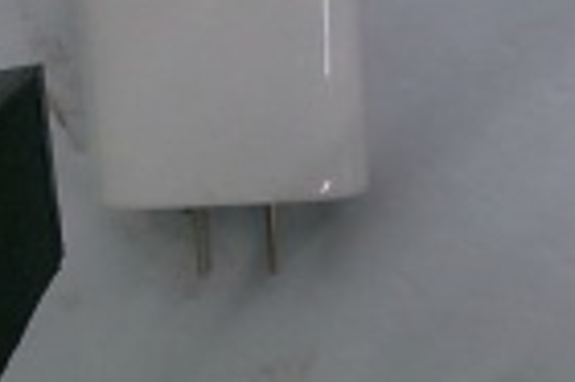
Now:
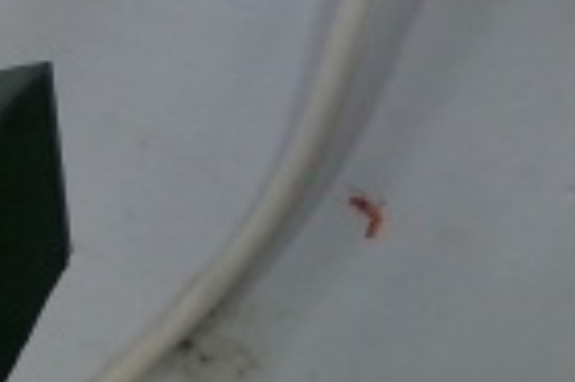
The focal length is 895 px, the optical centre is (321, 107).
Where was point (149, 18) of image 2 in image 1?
out of view
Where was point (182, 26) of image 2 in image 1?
out of view
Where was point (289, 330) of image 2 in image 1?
out of view
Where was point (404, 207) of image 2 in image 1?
out of view
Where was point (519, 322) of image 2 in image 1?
out of view
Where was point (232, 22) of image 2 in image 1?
out of view
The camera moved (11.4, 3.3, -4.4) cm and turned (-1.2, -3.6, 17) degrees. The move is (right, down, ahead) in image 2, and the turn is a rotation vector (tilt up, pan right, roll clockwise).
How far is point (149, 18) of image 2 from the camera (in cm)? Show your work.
Match in image 1: out of view, so can't triangulate
Depth ≈ 21.3 cm
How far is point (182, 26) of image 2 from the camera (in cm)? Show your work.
Match in image 1: out of view, so can't triangulate
Depth ≈ 21.3 cm
